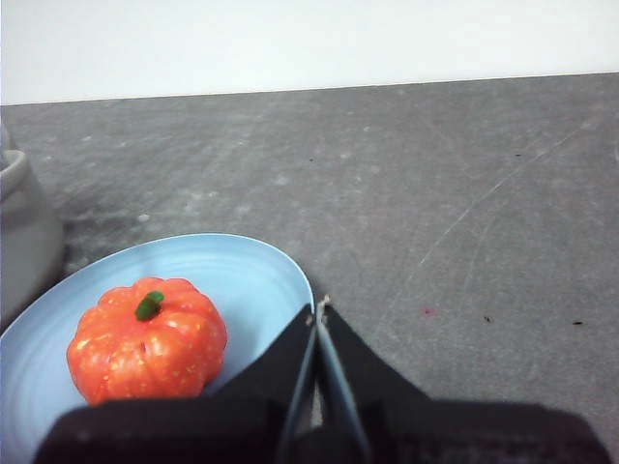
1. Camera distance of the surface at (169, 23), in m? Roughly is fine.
Depth: 0.74m.
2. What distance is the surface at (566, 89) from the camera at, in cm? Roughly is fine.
Estimated at 61cm.
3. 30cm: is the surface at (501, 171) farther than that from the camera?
yes
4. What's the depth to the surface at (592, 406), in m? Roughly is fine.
Approximately 0.22m.
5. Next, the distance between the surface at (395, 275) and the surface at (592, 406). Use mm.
The distance is about 142mm.
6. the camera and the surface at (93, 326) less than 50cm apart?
yes
